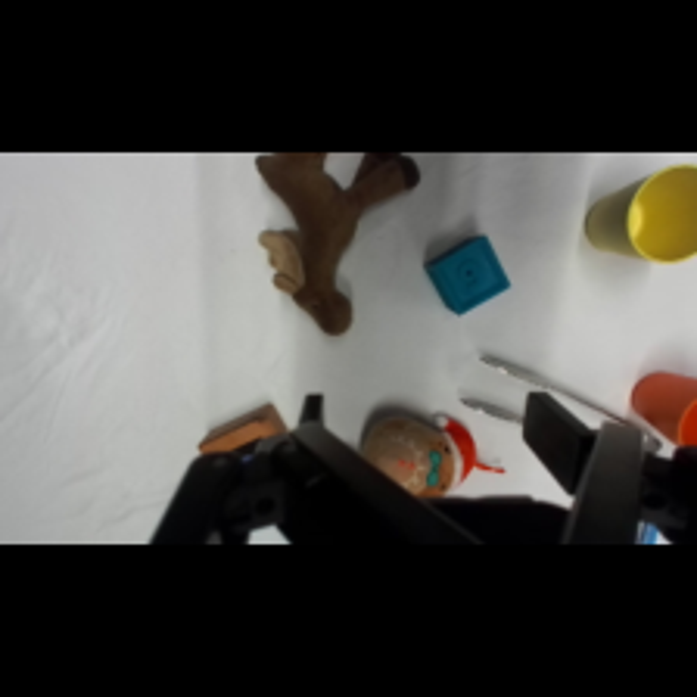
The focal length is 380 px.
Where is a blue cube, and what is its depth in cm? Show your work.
Location: (471, 275)
Edge pixels: (439, 292), (496, 260)
Apparent span = √((496 − 439)² + (292 − 260)²) = 65 px
Physical span ≈ 6.0 cm
Depth = focal length × physical span ÷ apparent span = 380 × 6.0 ÷ 65 = 35.1 cm
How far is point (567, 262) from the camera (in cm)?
40.2
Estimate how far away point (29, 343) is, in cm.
43.4
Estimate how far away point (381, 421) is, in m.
0.412
